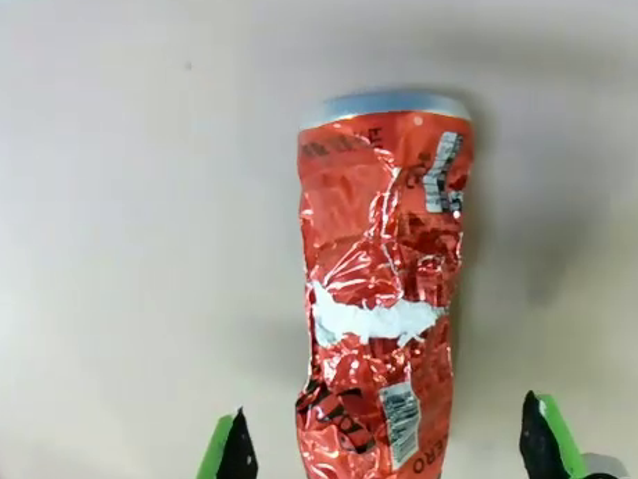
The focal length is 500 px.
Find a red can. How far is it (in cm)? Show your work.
Position in the image: (379, 353)
Edge pixels: (306, 307), (450, 308)
Apparent size = sqrt((450 - 306)^2 + (308 - 307)^2) = 144 px
Real size ≈ 4.3 cm
Depth = focal length * real size / apparent size = 500 * 4.3 / 144 = 14.9 cm
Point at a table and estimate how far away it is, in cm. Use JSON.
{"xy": [90, 207], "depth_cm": 19.7}
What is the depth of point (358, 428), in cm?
15.0
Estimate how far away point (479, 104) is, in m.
0.153
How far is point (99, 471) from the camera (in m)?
0.246
